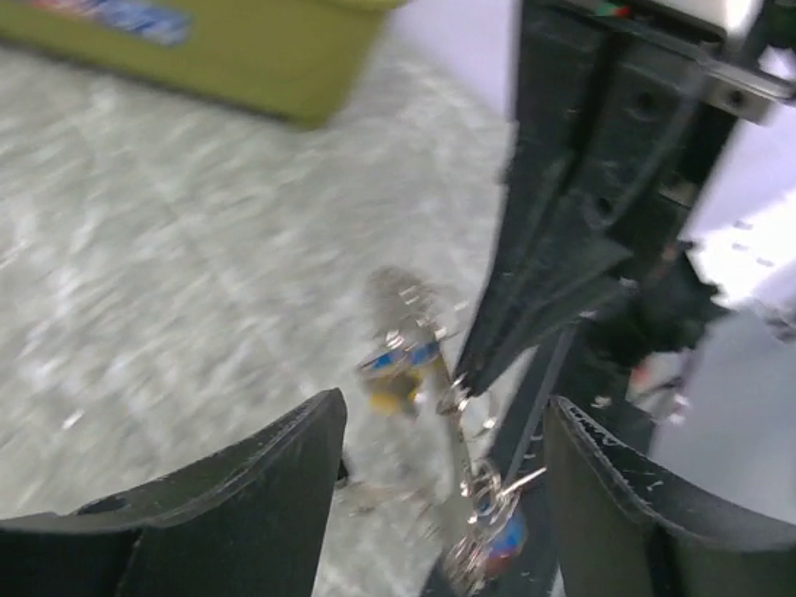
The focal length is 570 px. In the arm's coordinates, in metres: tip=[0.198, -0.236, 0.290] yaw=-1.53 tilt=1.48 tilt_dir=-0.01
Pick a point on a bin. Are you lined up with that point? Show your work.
Bin: at (272, 50)
Where the gripper would land if lowered straight down: (255, 582)
Error right in the picture: about -0.085 m (as if seen from straight overhead; perspective puts the point's pixel right of the landing spot)
Error up in the picture: about 0.381 m
Picture right, in the arm's axes = (cos(yaw), sin(yaw)) = (cos(-1.53), sin(-1.53)) = (0.041, -0.999)
Picture up, in the arm's axes = (-sin(yaw), cos(yaw)) = (0.999, 0.041)
Move = error right * picture right + error up * picture up = -0.085 * (0.041, -0.999) + 0.381 * (0.999, 0.041) = (0.377, 0.101) m
Goal = tip + move = (0.198, -0.236) + (0.377, 0.101) = (0.575, -0.135) m
Distance to move = sqrt(0.377^2 + 0.101^2) = 0.390 m
Lined up (within 0.02 m)? 0.390 >= 0.02, so no
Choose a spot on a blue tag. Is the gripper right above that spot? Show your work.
Blue tag: at (134, 15)
Where the gripper would land if lowered straight down: (255, 582)
Error right in the picture: about -0.181 m
Error up in the picture: about 0.365 m
Picture right, in the arm's axes = (cos(yaw), sin(yaw)) = (cos(-1.53), sin(-1.53)) = (0.041, -0.999)
Picture up, in the arm's axes = (-sin(yaw), cos(yaw)) = (0.999, 0.041)
Move = error right * picture right + error up * picture up = -0.181 * (0.041, -0.999) + 0.365 * (0.999, 0.041) = (0.357, 0.196) m
Goal = tip + move = (0.198, -0.236) + (0.357, 0.196) = (0.555, -0.040) m
Distance to move = sqrt(0.357^2 + 0.196^2) = 0.407 m
Lined up (within 0.02 m)? 0.407 >= 0.02, so no
